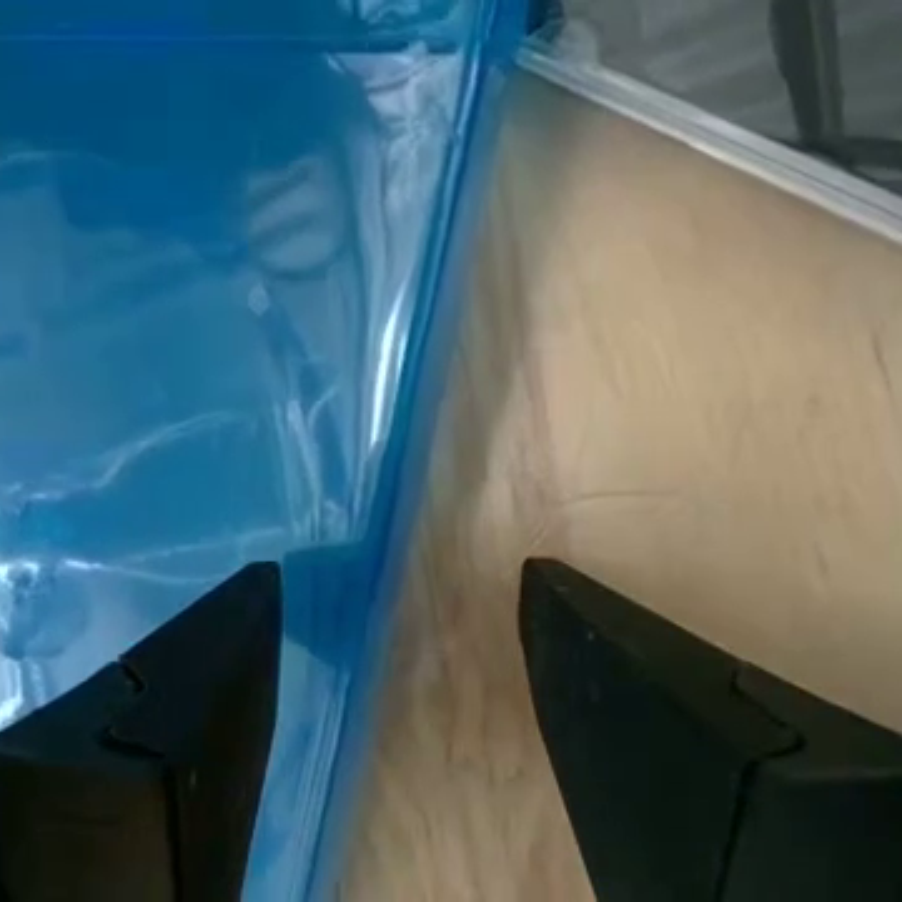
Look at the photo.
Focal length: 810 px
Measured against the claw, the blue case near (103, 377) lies left.
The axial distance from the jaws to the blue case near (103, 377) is 4 centimetres.
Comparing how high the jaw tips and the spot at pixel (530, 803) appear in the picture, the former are higher.
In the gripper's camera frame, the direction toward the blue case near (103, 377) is up.
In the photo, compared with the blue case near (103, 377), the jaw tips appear lower.
